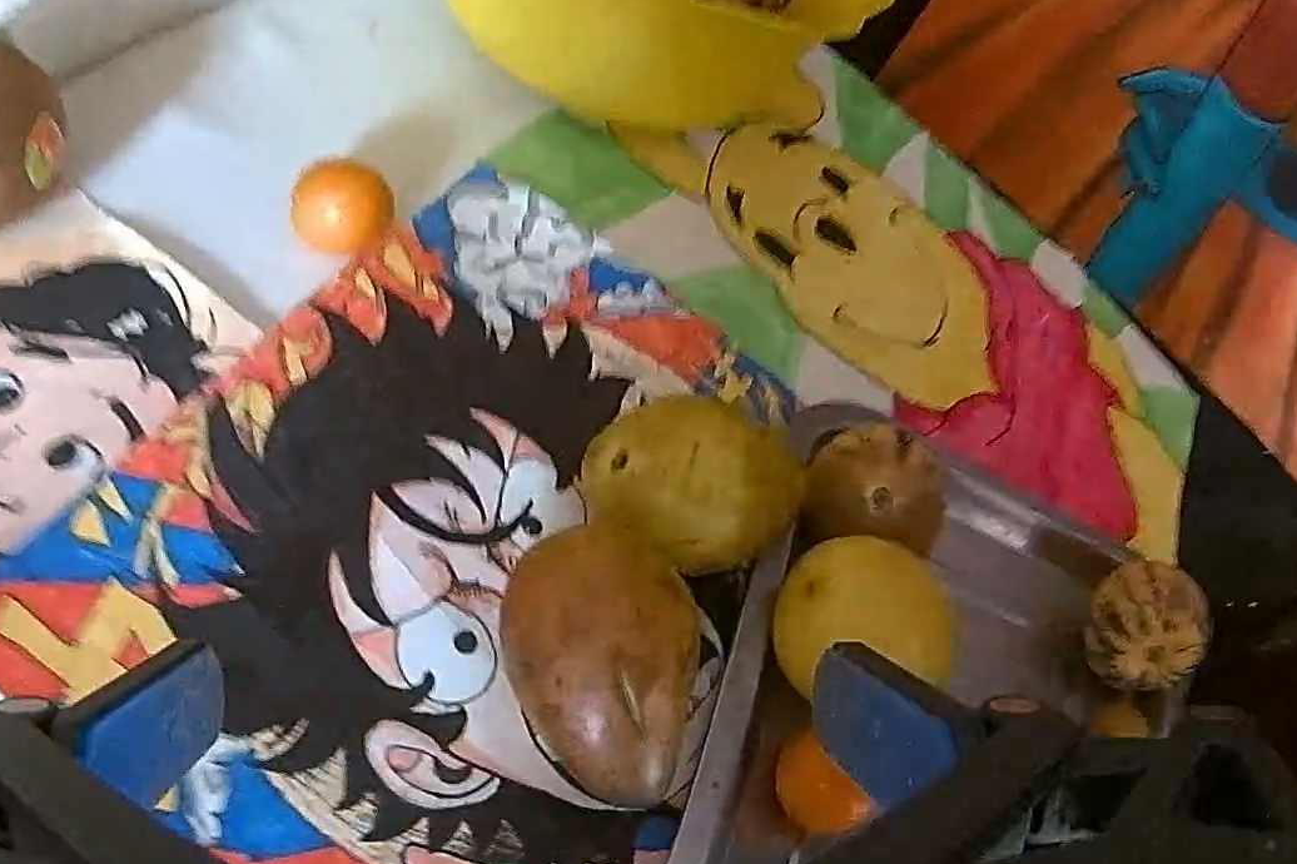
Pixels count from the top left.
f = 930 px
Suppose two grippers wait at opposite side edges of the image. Which one, right or left, has the shorter reach to the brown round fruit located at <874, 490>?
A: right
B: left
A: right
Should the camera swing left or right to bring the lemon located at <861, 615> toward the centre of the view?
A: left
B: right
B: right
Suppose wrapping paper unrolled sideways across the frame reached the lemon located at <861, 615> first and the small orange located at <342, 202> second. Which edge, left or right, did it start at?
A: left
B: right
B: right
Which is horizontally closer to the image's left edge, the walnut located at <1149, 627> or the brown round fruit located at <874, 490>?
A: the walnut
B: the brown round fruit
B: the brown round fruit
If you edit the photo so the walnut located at <1149, 627> and the small orange located at <342, 202> trade places, would the walnut located at <1149, 627> then be on the left or right of the small orange located at <342, 202>?
A: right
B: left
B: left
